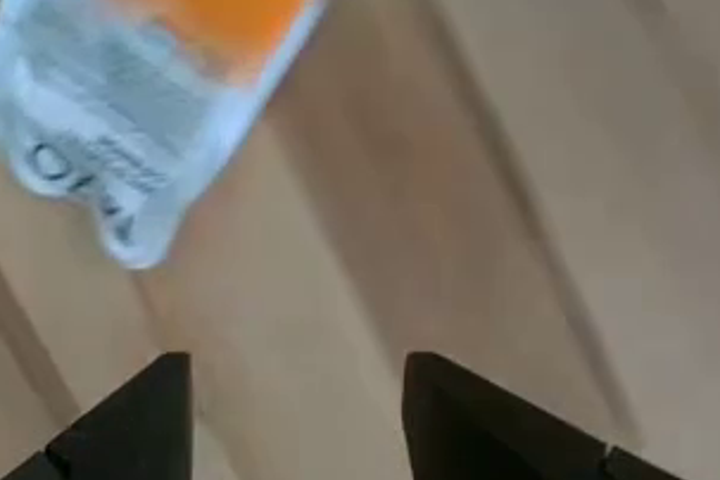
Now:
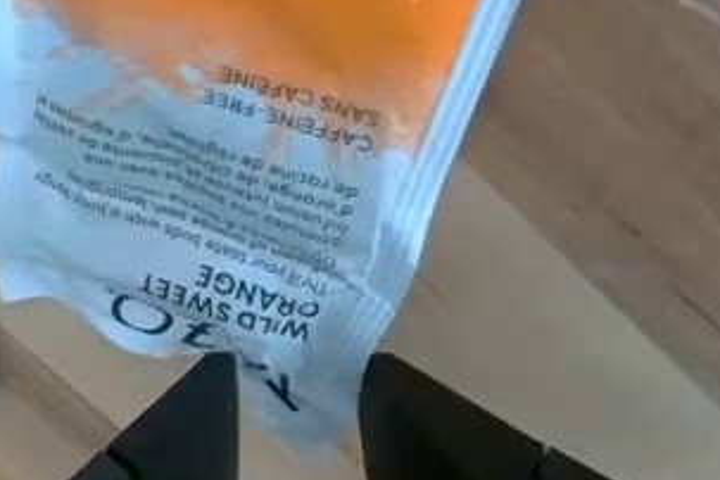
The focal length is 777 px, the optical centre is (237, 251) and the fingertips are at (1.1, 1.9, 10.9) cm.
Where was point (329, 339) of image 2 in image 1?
[166, 199]
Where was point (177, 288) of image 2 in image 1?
[81, 147]
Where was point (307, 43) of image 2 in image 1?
[204, 17]
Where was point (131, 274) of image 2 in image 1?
[56, 130]
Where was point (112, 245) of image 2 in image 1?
[51, 108]
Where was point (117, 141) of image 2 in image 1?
[78, 41]
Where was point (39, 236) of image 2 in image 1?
[4, 90]
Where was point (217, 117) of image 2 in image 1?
[144, 42]
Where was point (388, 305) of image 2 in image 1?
[203, 183]
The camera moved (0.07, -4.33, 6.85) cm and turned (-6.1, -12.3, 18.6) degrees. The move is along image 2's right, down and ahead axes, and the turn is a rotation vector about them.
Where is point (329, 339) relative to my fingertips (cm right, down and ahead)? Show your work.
In image 1: (166, 199)
Lens distortion: small
Without the rotation = (166, 199) rotated by (6.1, 12.3, -18.6) degrees = (304, 115)
Parallax in y = 115 - 339 = -224 px
Pixels from centre = 115 - 251 = -136 px
Depth = (focal length · move down - pixels from centre · move ahead) / parallax = (777 · (-4.33) - (-136) · 6.85) / (-224) = (-3364.41 - (-931.6)) / (-224) = -2432.81 / (-224) = 10.9 cm
Right of the camera = (x - centre x) · depth / focal length = (329 - 237) · 10.9 / 777 = 1.3 cm
Down from the camera = (y - centre y) · depth / focal length = (339 - 251) · 10.9 / 777 = 1.2 cm
Offset = (right, down, depth) - fingertips = (1.3, 1.2, 10.9) - (1.1, 1.9, 10.9) = (0.2, -0.7, 0.0) cm
Between the fingers? yes
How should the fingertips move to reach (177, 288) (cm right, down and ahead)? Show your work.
In image 1: (81, 147)
Lens distortion: small
Without the rotation = (81, 147) rotated by (6.1, 12.3, -18.6) degrees = (208, 95)
Parallax in y = 95 - 288 = -193 px
Pixels from centre = 95 - 251 = -156 px
Depth = (focal length · move down - pixels from centre · move ahead) / parallax = (777 · (-4.33) - (-156) · 6.85) / (-193) = (-3364.41 - (-1068.6)) / (-193) = -2295.81 / (-193) = 11.9 cm
Right of the camera = (x - centre x) · depth / focal length = (177 - 237) · 11.9 / 777 = -0.9 cm
Down from the camera = (y - centre y) · depth / focal length = (288 - 251) · 11.9 / 777 = 0.6 cm
Offset = (right, down, depth) - fingertips = (-0.9, 0.6, 11.9) - (1.1, 1.9, 10.9) = (-2.0, -1.3, 1.0) cm
Between the fingers? maybe
